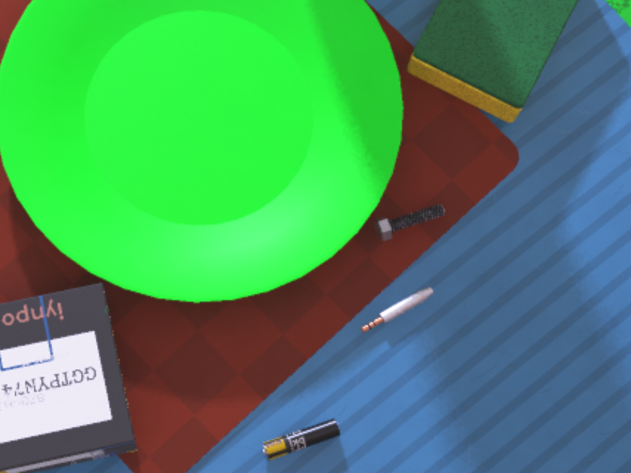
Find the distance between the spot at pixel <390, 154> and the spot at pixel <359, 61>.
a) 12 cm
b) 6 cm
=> b
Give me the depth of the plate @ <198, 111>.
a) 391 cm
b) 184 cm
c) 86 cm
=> c
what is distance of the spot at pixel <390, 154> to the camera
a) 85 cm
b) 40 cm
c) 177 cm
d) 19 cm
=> a
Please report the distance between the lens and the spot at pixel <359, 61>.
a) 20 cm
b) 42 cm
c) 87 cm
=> c
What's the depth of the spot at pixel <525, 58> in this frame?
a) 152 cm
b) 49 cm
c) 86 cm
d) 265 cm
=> c
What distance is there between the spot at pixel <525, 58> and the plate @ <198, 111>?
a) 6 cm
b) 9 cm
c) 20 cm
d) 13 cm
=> c
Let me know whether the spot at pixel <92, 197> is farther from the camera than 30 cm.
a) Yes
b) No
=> a
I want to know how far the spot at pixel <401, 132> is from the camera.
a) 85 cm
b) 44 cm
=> a
